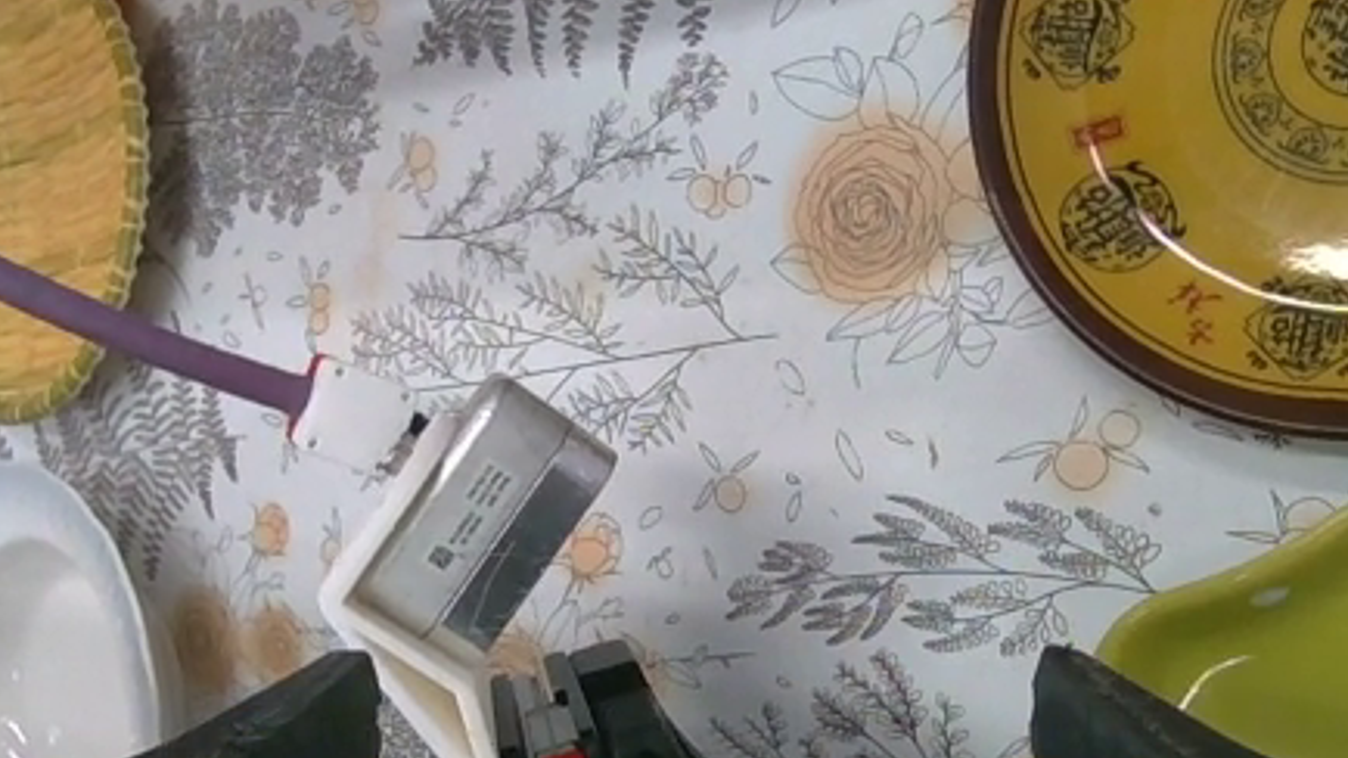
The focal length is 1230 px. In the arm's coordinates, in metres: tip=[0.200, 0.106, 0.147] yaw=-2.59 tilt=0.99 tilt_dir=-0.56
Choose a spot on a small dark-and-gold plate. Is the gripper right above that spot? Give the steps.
Small dark-and-gold plate: at (1340, 41)
Where the gripper would land: (1068, 599)
Offset right in the image ≈ 0.054 m
Offset up in the image ≈ 0.108 m
Image right, in the arm's axes = (cos(yaw), sin(yaw)) = (cos(-2.59), sin(-2.59)) = (-0.852, -0.524)
Image up, in the arm's axes = (-sin(yaw), cos(yaw)) = (0.524, -0.852)
Move = offset right × image right + offset up × image up = 0.054 × (-0.852, -0.524) + 0.108 × (0.524, -0.852) = (0.011, -0.120) m
Goal = tip + move = (0.200, 0.106) + (0.011, -0.120) = (0.211, -0.014) m
Distance to move = √(0.011² + (-0.120)²) = 0.121 m
Lined up (within 0.02 m)? 0.121 ≥ 0.02, so no
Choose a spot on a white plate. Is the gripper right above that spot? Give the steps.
White plate: at (35, 675)
Where the gripper would land: (1068, 599)
Offset right in the image ≈ -0.399 m
Offset up in the image ≈ -0.050 m
Image right, in the arm's axes = (cos(yaw), sin(yaw)) = (cos(-2.59), sin(-2.59)) = (-0.852, -0.524)
Image up, in the arm's axes = (-sin(yaw), cos(yaw)) = (0.524, -0.852)
Move = offset right × image right + offset up × image up = -0.399 × (-0.852, -0.524) + (-0.050) × (0.524, -0.852) = (0.314, 0.252) m
Goal = tip + move = (0.200, 0.106) + (0.314, 0.252) = (0.514, 0.358) m
Distance to move = √(0.314² + 0.252²) = 0.403 m
Lined up (within 0.02 m)? 0.403 ≥ 0.02, so no
